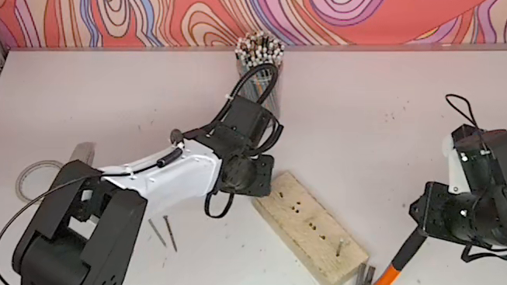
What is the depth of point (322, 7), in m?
1.19
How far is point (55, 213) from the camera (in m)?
0.54
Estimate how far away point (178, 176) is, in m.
0.63
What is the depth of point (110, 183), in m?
0.56
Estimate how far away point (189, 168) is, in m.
0.65
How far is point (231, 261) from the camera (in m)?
0.94
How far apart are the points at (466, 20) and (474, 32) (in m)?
0.04
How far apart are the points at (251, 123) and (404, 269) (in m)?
0.30
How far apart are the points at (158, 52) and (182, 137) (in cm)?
57.4
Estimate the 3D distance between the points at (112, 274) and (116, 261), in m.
0.01
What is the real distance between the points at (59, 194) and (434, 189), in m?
0.44
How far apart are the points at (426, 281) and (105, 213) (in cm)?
59.1
